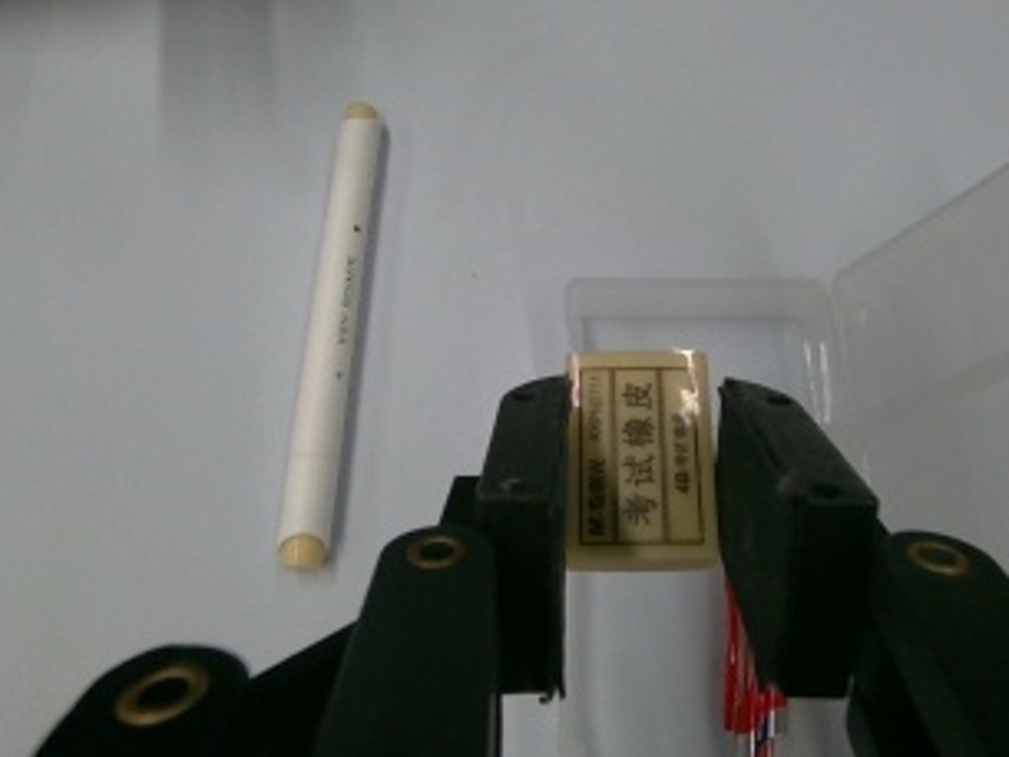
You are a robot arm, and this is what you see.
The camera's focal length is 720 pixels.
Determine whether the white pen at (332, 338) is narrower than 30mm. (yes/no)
yes
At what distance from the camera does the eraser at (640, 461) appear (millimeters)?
about 85mm
